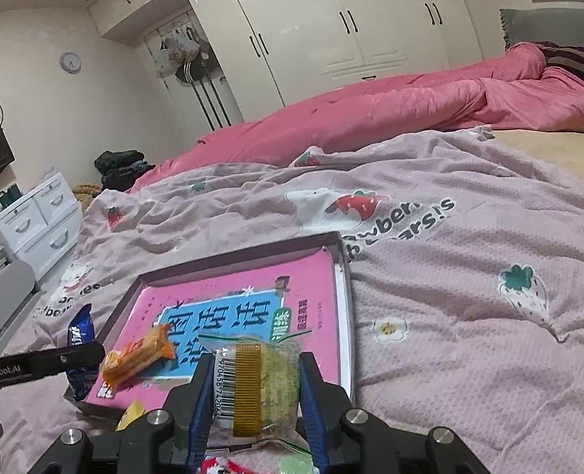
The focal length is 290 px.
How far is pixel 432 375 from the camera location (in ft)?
0.58

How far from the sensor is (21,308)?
0.87 m

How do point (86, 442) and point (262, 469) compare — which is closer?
point (86, 442)

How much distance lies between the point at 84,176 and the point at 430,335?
238.2cm

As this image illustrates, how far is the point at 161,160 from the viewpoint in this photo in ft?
9.33

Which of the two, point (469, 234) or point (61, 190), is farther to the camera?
point (61, 190)

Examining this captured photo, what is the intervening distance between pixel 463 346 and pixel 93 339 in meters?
0.30

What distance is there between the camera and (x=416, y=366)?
0.625 feet

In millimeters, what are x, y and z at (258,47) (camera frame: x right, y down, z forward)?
(-234, -1686, 2173)

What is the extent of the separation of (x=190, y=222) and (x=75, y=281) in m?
0.31

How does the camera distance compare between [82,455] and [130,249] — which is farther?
[130,249]

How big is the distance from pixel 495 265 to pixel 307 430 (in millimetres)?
245

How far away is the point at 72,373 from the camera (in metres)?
0.16

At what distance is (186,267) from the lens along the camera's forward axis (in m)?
0.39

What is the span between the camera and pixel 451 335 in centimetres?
20.9

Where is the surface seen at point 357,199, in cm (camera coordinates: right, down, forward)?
(8.7, -5.2, 38.5)

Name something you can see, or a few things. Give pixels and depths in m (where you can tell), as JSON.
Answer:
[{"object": "pink blanket", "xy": [476, 333], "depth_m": 0.198}, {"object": "orange snack packet", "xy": [138, 355], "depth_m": 0.252}, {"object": "clear-wrapped green pastry", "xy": [261, 386]}]

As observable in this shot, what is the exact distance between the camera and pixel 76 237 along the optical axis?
1.33 metres
